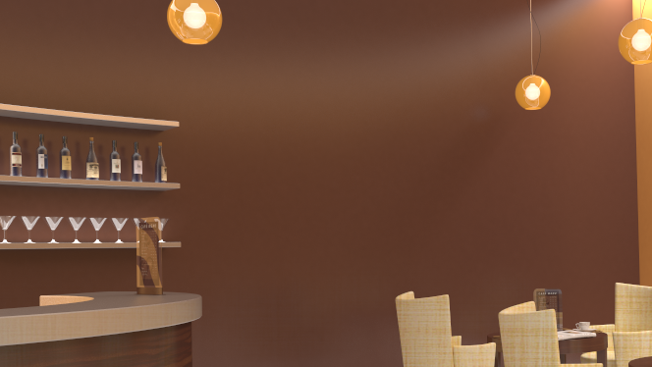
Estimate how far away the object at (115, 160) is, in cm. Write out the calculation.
Opposite edges: (115, 140), (115, 181)
Real size ≈ 28.6 cm
Apparent size = 181 - 140 = 41 px
Focal length ≈ 870 px
Distance from the camera = focal length · real size / apparent size = 870 · 28.6 / 41 = 606.9 cm
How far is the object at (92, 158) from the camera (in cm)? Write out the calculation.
Opposite edges: (92, 137), (92, 179)
Real size ≈ 29.2 cm
Apparent size = 179 - 137 = 42 px
Distance from the camera = focal length · real size / apparent size = 870 · 29.2 / 42 = 604.9 cm
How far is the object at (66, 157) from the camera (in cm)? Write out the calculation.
Opposite edges: (65, 136), (65, 179)
Real size ≈ 28.6 cm
Apparent size = 179 - 136 = 43 px
Distance from the camera = focal length · real size / apparent size = 870 · 28.6 / 43 = 578.7 cm
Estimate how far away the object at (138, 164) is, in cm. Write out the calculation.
Opposite edges: (136, 142), (136, 182)
Real size ≈ 28.4 cm
Apparent size = 182 - 142 = 40 px
Distance from the camera = focal length · real size / apparent size = 870 · 28.4 / 40 = 617.7 cm
